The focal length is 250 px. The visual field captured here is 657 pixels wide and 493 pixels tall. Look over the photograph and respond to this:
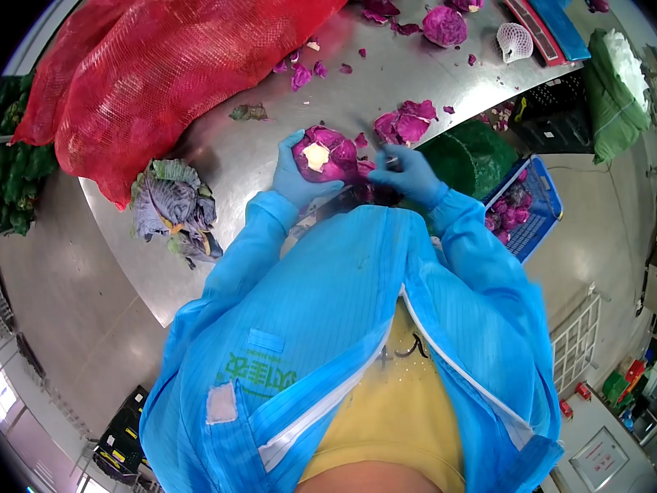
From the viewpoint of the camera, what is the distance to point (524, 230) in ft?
4.397

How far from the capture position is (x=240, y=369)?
0.166m

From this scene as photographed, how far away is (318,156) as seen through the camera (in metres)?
0.412

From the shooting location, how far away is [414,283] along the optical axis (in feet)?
0.649

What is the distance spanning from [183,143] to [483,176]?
1.221 meters

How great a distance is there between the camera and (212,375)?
0.520 ft

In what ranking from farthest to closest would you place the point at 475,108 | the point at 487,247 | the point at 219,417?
the point at 475,108 > the point at 487,247 > the point at 219,417

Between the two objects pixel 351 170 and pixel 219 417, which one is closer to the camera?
pixel 219 417

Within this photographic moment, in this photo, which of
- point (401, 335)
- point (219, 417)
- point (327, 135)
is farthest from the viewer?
point (327, 135)

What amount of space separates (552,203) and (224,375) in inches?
70.00

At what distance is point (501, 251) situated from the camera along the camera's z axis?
350mm

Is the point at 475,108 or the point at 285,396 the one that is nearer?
the point at 285,396

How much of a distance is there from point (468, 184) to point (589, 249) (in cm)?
216.7

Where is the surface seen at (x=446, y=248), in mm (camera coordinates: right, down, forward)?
(200, 1, 399)

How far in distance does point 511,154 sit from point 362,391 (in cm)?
149.6

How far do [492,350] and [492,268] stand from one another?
22.0 cm

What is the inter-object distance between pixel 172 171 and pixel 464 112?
2.223 ft

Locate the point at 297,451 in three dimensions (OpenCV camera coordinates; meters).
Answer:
(-0.022, 0.129, 0.121)

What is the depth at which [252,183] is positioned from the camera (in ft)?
1.853

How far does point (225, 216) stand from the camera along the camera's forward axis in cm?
59.6

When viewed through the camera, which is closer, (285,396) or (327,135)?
(285,396)

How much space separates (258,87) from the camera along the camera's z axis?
1.642 ft

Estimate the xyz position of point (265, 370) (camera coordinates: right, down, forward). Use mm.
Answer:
(-48, 91, 169)
